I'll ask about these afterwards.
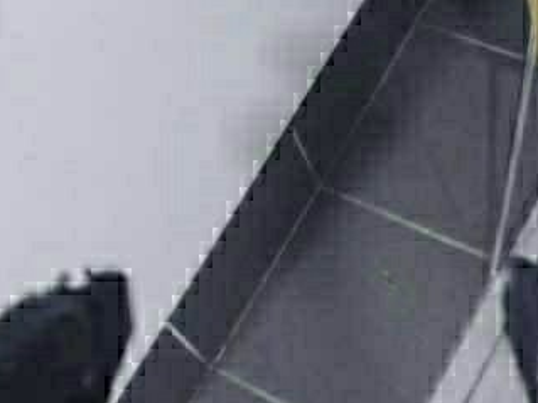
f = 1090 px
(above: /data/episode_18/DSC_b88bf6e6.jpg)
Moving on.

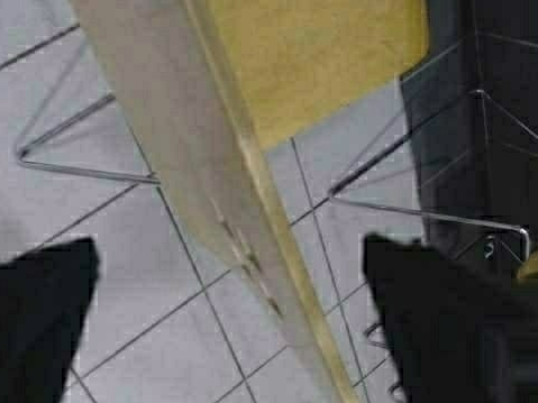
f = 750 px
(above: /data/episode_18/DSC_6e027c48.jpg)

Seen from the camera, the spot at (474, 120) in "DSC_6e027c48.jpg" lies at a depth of 1.63 metres.
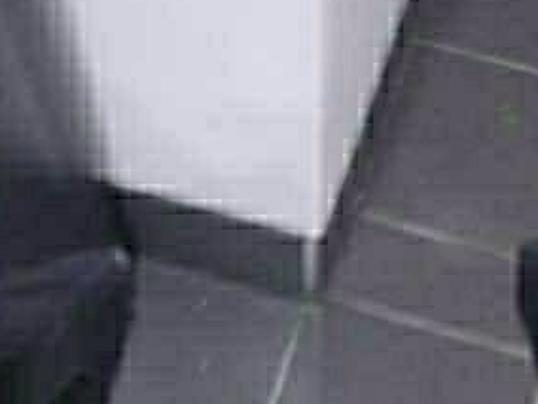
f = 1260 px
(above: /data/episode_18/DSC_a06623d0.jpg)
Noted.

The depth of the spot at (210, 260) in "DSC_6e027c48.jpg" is 1.30 metres.
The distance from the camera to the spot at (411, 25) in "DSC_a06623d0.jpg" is 1.59 metres.
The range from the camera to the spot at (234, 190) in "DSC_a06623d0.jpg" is 1.14 metres.
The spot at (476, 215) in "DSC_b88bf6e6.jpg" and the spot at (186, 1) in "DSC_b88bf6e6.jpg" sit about 0.51 metres from each other.
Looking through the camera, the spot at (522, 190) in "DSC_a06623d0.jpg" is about 1.48 metres away.
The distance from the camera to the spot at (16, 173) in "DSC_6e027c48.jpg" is 1.02 metres.
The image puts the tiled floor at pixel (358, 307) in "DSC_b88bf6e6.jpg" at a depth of 1.29 metres.
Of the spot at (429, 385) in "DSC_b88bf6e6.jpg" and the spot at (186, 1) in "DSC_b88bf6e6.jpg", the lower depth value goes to the spot at (186, 1) in "DSC_b88bf6e6.jpg".
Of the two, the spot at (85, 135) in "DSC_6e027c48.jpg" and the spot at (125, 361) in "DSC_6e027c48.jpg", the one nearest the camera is the spot at (85, 135) in "DSC_6e027c48.jpg".
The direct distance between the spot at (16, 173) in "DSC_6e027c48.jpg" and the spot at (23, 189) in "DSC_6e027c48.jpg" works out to 0.03 metres.
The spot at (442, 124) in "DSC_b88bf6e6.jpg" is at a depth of 1.36 metres.
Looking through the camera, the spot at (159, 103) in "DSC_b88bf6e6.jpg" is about 0.98 metres away.
